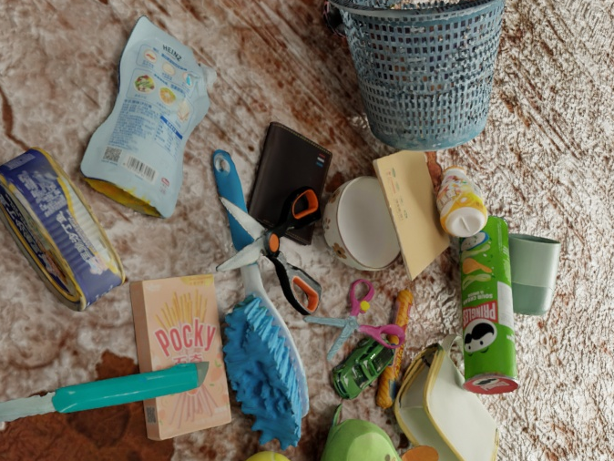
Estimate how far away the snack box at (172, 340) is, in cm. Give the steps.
Opposite edges: (170, 277), (190, 433)
Actual size parallel to the image plane ≈ 15.9 cm
Size in the image = √((190 - 170)² + (433 - 277)²) = 157 px
Focal length ≈ 840 px
Depth = focal length × actual size / size in the image = 840 × 15.9 / 157 = 85.1 cm
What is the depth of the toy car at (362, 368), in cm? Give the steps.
Opposite edges: (382, 345), (336, 393)
Actual size parallel to the image plane ≈ 8.0 cm
Size in the image = √((382 - 336)² + (393 - 345)²) = 66 px
Depth = focal length × actual size / size in the image = 840 × 8.0 / 66 = 101.8 cm
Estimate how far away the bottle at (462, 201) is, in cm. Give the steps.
Opposite edges: (459, 166), (459, 237)
Actual size parallel to the image plane ≈ 9.6 cm
Size in the image = 237 - 166 = 71 px
Depth = focal length × actual size / size in the image = 840 × 9.6 / 71 = 113.6 cm
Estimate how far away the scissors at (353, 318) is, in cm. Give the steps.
Opposite edges: (308, 323), (369, 280)
Actual size parallel to the image plane ≈ 8.9 cm
Size in the image = √((369 - 308)² + (323 - 280)²) = 75 px
Depth = focal length × actual size / size in the image = 840 × 8.9 / 75 = 99.7 cm
